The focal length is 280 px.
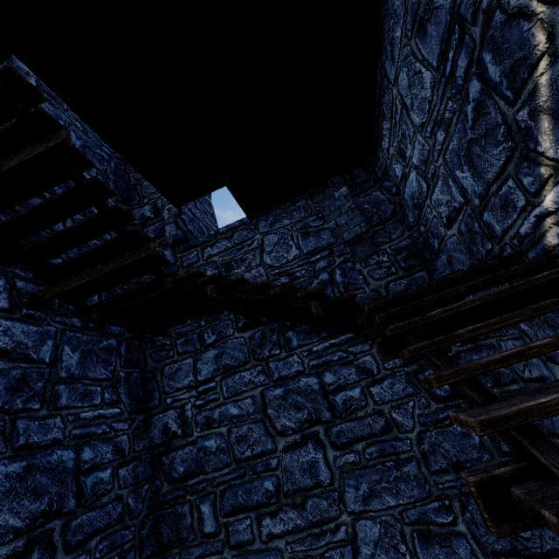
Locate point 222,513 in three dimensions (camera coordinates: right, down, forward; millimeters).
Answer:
(-923, 3772, 4512)

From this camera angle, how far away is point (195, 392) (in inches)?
209

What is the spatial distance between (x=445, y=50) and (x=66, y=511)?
6.83 metres

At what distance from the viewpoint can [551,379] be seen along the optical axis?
3.07 m

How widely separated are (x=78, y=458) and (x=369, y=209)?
634cm

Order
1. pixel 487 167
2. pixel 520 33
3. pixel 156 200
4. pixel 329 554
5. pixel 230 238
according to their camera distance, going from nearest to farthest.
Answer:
pixel 520 33 → pixel 487 167 → pixel 329 554 → pixel 230 238 → pixel 156 200

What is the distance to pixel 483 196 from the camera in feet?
9.87

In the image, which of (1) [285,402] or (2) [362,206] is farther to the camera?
(2) [362,206]

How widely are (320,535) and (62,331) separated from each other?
500cm

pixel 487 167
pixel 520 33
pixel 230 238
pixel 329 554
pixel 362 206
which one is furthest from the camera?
pixel 230 238

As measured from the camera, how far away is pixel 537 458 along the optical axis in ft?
3.36

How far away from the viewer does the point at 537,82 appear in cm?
200

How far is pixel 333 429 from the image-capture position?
450 cm

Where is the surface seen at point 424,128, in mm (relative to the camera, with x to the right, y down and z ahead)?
(1867, -1946, 3609)

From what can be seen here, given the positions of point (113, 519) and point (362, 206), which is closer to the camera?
point (113, 519)

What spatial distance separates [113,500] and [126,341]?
2.59 m

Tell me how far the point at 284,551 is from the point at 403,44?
7.02 meters

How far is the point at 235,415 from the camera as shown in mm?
4977

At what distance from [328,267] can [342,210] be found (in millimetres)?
1229

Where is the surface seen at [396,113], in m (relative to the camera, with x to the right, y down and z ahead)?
(1.74, -2.46, 4.15)

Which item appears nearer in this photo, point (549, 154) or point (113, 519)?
point (549, 154)

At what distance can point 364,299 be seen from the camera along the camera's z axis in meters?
5.07

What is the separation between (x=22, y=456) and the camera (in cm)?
335
